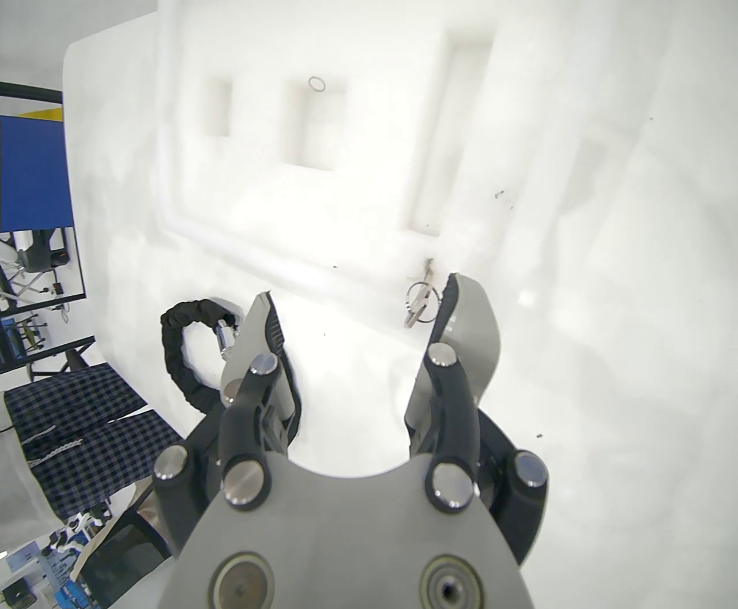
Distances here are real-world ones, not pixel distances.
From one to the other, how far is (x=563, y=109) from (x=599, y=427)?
6.95 inches

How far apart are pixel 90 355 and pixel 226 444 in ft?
8.163

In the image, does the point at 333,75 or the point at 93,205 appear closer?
the point at 333,75

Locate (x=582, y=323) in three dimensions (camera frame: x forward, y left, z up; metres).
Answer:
(0.150, -0.126, -0.018)

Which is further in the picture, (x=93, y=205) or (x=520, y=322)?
(x=93, y=205)

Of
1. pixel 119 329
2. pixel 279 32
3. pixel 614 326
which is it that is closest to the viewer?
pixel 614 326

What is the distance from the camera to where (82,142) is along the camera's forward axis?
40.3 cm

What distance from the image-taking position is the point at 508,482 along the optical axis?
6.8cm

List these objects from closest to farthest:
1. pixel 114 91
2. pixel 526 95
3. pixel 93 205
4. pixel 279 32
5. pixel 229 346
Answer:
pixel 526 95 → pixel 279 32 → pixel 229 346 → pixel 114 91 → pixel 93 205

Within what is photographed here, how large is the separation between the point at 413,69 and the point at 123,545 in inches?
69.76

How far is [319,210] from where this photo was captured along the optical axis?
180mm

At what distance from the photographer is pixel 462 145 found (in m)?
0.133

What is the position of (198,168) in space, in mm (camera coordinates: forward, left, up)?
(226, 136, 103)

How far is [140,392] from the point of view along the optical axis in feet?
1.681

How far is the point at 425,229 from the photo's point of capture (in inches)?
5.93

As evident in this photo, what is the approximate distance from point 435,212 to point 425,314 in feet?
0.186

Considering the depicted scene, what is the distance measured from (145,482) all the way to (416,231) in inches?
63.45

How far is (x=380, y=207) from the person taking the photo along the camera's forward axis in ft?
0.525

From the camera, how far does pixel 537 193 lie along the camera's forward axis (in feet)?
0.386

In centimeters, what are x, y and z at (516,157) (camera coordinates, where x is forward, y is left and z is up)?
(12.0, -7.0, 6.0)

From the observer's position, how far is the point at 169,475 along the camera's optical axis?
0.068 meters

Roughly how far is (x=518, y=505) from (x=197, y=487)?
81 millimetres

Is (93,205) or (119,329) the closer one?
(93,205)
